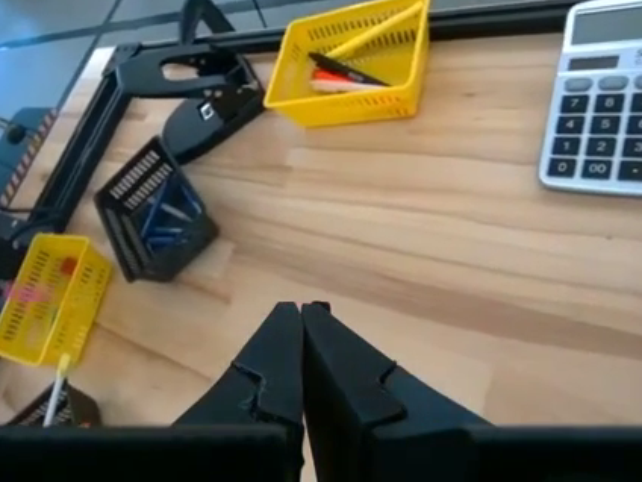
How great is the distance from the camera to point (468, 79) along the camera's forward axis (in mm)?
473

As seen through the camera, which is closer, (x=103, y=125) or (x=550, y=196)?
(x=550, y=196)

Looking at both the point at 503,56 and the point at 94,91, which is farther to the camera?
the point at 94,91

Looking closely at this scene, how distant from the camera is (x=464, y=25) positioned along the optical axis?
19.03 inches

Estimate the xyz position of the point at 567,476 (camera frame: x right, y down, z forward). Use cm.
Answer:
(1.8, 1.7, 3.9)

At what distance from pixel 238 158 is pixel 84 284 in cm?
23.0

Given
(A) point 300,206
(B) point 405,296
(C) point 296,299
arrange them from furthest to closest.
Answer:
(A) point 300,206, (C) point 296,299, (B) point 405,296

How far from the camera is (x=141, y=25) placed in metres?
2.527

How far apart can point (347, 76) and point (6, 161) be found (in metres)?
2.239

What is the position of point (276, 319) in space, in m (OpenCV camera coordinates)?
(-0.009, 0.015, 0.095)

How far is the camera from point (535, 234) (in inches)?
15.37

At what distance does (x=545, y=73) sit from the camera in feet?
1.451

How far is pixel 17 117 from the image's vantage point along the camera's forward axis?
8.995ft

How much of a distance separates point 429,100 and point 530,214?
0.152m

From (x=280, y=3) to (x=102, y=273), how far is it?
179.8cm

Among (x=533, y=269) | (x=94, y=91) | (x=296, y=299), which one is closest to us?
(x=533, y=269)

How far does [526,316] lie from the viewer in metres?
0.369

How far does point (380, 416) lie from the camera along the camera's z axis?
0.062m

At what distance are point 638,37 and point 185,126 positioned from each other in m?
0.458

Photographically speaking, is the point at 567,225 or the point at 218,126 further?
the point at 218,126

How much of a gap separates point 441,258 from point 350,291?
3.15 inches

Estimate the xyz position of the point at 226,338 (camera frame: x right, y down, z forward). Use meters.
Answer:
(-0.092, 0.094, 0.467)

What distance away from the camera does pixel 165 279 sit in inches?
20.43
